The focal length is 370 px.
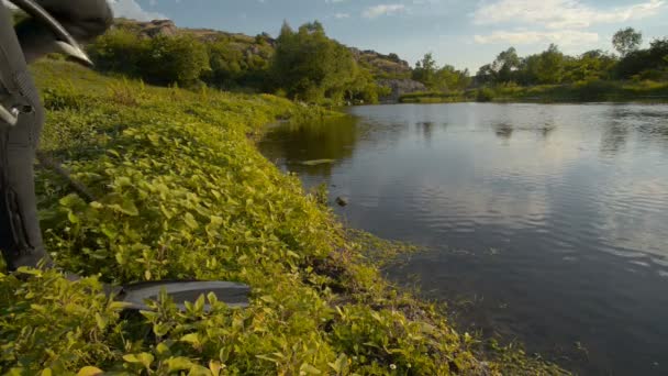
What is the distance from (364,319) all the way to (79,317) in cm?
241

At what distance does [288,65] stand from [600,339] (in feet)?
172

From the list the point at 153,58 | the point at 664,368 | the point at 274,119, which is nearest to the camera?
the point at 664,368

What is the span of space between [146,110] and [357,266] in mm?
13107

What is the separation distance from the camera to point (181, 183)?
5152 mm

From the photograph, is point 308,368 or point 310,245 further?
point 310,245

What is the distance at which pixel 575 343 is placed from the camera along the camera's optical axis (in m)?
4.41

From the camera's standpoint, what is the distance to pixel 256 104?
103 ft

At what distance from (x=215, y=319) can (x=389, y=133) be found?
23.5m

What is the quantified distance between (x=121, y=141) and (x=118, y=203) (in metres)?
3.88

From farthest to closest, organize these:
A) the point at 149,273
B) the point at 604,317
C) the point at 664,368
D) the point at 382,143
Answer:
the point at 382,143 → the point at 604,317 → the point at 664,368 → the point at 149,273

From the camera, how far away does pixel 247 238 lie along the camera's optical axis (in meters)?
4.43

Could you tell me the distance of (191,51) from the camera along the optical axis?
3819 cm

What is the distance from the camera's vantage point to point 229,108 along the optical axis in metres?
23.9

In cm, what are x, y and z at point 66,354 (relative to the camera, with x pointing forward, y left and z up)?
(198, 141, -88)

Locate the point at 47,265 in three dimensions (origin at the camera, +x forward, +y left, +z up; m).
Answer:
(2.62, 2.00, -0.54)

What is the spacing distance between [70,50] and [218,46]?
60750 mm

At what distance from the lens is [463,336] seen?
14.6ft

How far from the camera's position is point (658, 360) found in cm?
419

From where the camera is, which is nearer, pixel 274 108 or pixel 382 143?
pixel 382 143

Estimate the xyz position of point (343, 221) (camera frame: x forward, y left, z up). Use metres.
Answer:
(8.38, -0.21, -0.75)

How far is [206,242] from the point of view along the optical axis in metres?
4.18

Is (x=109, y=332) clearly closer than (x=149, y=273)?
Yes
